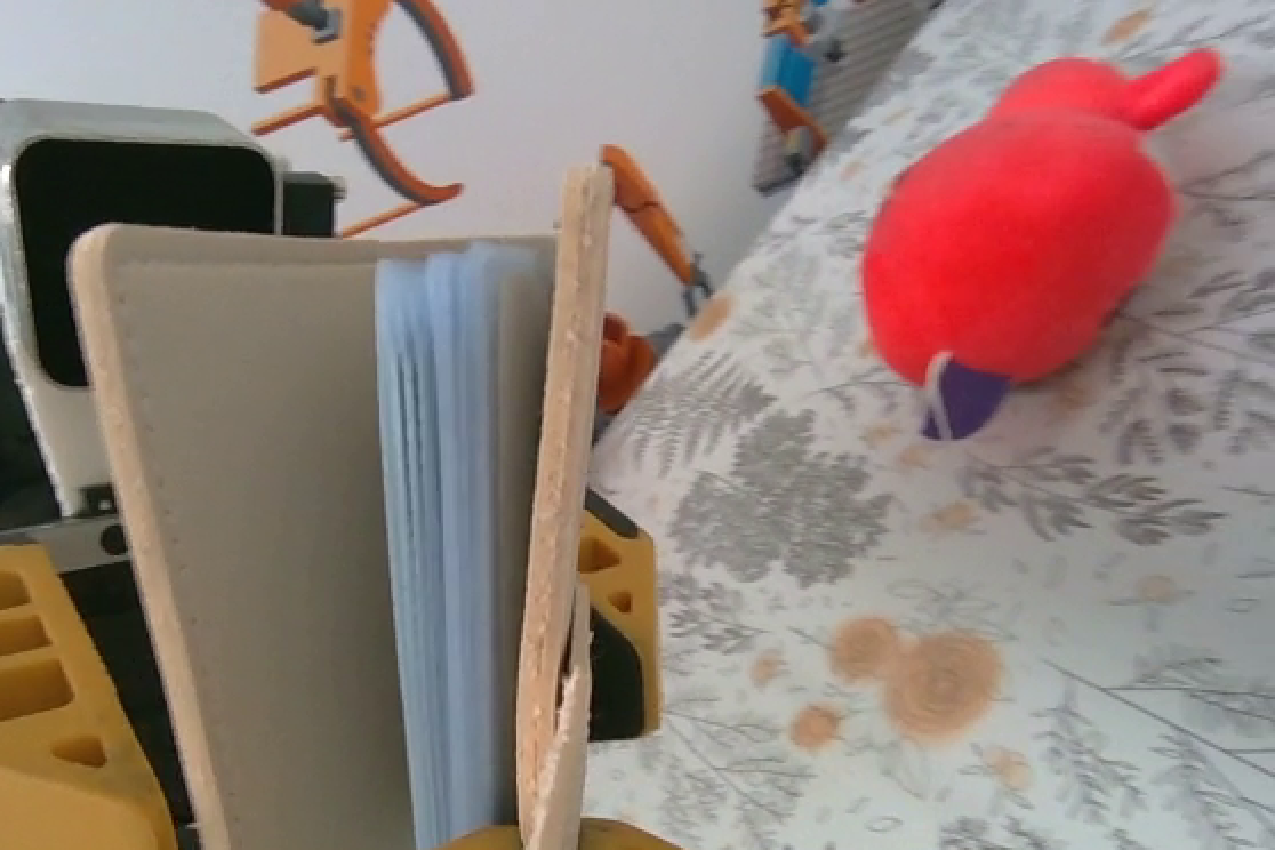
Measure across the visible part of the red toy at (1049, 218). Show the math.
True size ≈ 8.7 cm
Edge pixels: (974, 126), (1119, 303)
Size in pixels = sqrt((1119 - 974)^2 + (303 - 126)^2) = 229 px
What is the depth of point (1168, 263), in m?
0.363
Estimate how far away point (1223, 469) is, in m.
0.301
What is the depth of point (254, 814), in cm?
11.5
